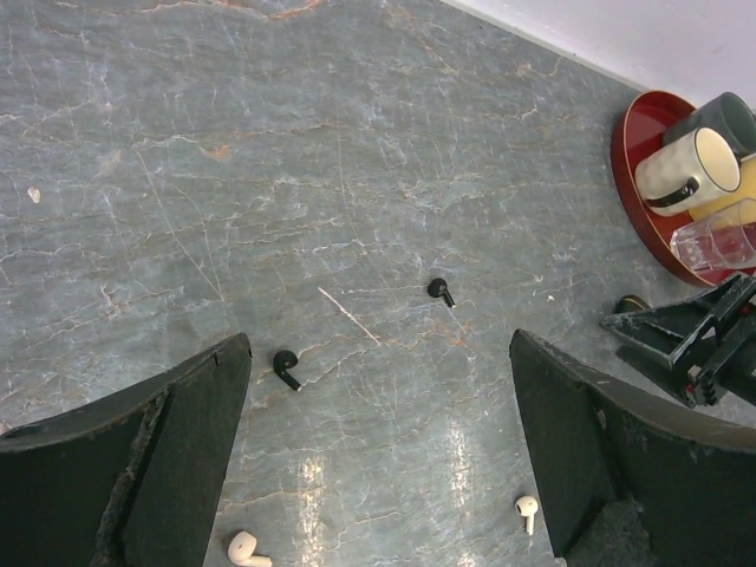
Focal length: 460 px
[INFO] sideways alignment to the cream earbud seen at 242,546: 8.8 centimetres left
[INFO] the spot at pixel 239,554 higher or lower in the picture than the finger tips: lower
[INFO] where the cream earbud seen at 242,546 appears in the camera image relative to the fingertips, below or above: below
